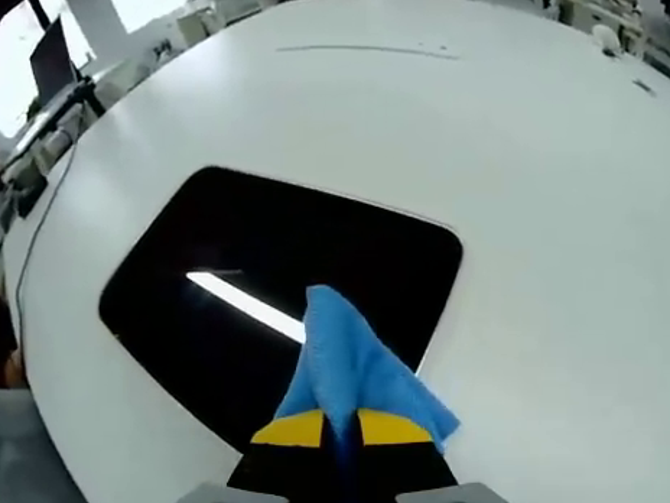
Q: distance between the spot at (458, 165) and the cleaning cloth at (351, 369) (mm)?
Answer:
162 mm.
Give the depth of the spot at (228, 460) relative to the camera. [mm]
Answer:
119 mm.
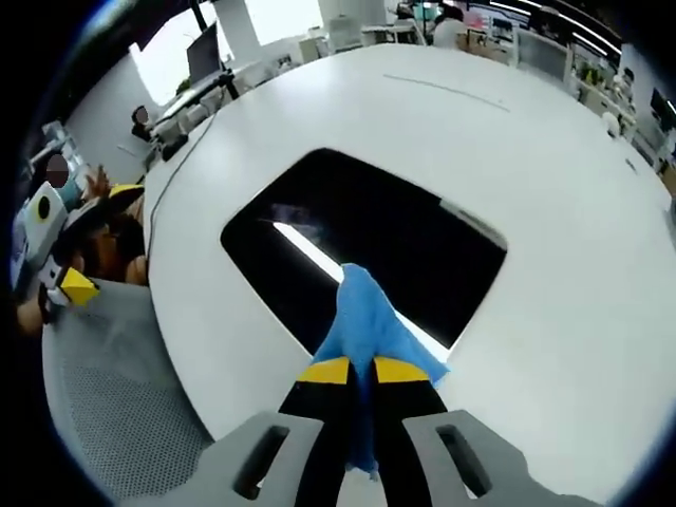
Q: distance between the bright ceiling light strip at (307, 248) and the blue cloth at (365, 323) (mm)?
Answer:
83 mm.
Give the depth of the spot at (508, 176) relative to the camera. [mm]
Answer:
181 mm.
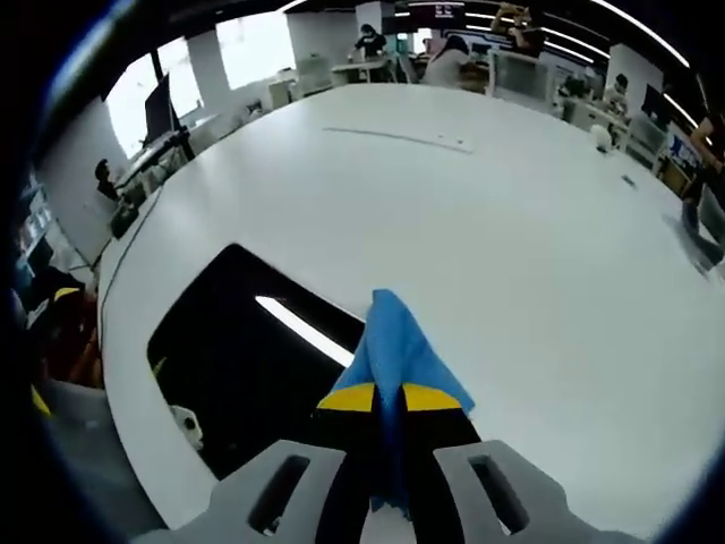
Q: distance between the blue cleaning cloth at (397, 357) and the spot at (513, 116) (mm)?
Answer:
666 mm.
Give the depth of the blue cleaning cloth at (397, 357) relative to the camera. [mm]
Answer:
115 mm.
